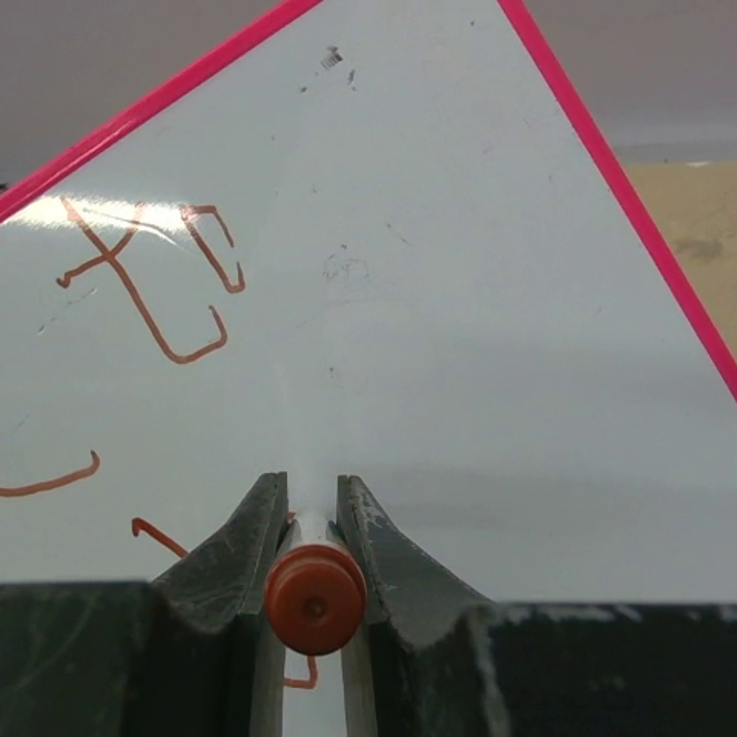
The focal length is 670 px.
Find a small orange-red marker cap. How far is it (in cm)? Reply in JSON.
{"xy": [313, 598], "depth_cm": 8.4}
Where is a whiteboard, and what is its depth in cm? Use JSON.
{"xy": [332, 277], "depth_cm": 16.1}
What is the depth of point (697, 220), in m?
0.371
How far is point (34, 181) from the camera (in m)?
0.152
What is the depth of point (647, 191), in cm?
39.7
